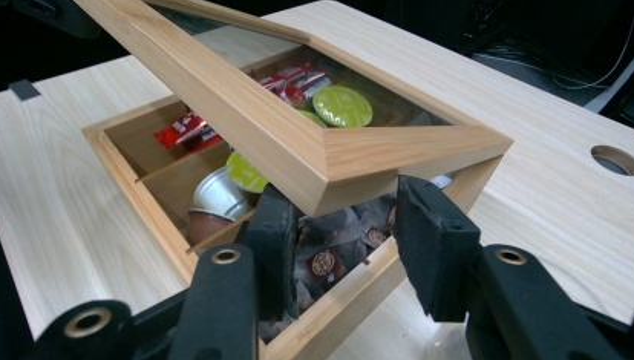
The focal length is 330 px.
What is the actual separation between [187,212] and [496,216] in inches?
10.72

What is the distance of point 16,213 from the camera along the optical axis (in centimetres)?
28.3

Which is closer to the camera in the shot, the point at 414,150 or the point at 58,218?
the point at 414,150

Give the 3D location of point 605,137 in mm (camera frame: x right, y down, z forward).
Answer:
(350, -52, 400)

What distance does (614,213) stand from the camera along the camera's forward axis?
0.316m

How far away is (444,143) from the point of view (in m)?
0.171

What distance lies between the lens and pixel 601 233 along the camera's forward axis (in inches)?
11.80

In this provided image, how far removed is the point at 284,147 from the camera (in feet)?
0.282

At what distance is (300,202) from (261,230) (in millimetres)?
17

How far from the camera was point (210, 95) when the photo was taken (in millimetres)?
104

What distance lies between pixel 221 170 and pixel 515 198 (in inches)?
10.94

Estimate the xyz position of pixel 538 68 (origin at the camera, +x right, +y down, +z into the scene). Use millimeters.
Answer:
(1244, -628, 1849)

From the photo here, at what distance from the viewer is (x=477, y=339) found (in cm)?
6.6

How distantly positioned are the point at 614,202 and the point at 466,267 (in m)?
0.367

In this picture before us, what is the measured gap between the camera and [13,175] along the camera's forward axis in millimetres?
312

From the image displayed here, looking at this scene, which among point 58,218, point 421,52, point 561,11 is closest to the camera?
point 58,218

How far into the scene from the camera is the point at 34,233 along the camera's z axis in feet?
0.891

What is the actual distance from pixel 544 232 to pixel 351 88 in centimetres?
21.7

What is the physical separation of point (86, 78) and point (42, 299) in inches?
12.02

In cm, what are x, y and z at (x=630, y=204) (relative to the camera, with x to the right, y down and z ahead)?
(30.9, 2.4, 32.6)

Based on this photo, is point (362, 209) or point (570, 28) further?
point (570, 28)

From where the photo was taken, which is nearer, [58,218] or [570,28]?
[58,218]

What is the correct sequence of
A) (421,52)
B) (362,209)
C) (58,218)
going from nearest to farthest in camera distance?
(362,209), (58,218), (421,52)
